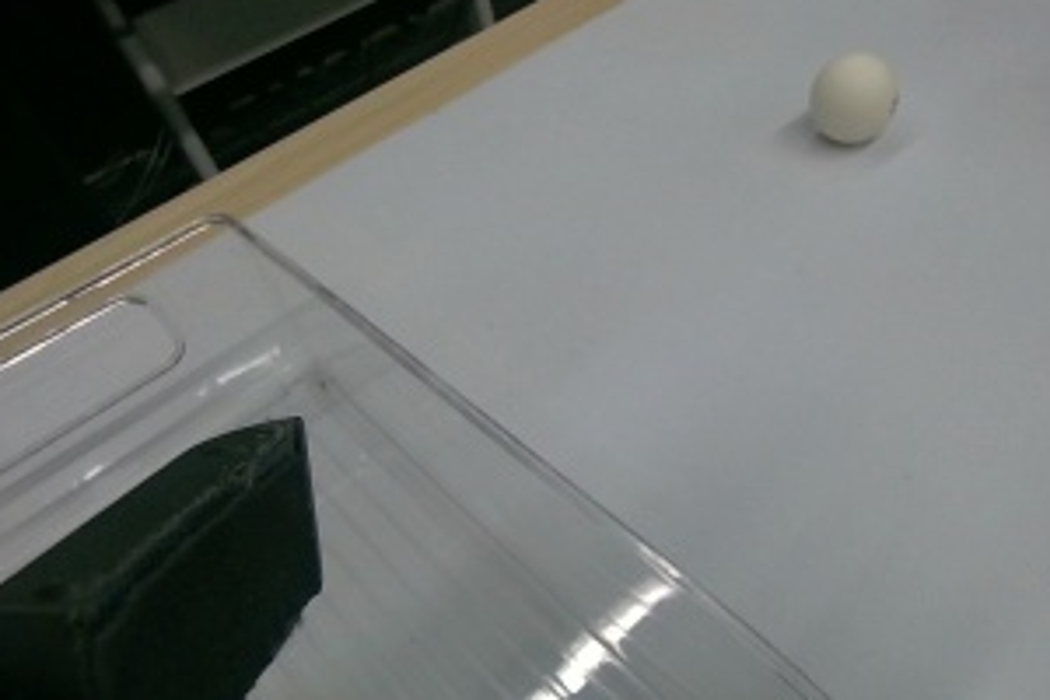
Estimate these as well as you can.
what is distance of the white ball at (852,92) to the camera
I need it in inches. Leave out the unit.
13.4

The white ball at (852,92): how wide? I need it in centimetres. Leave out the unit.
3.8

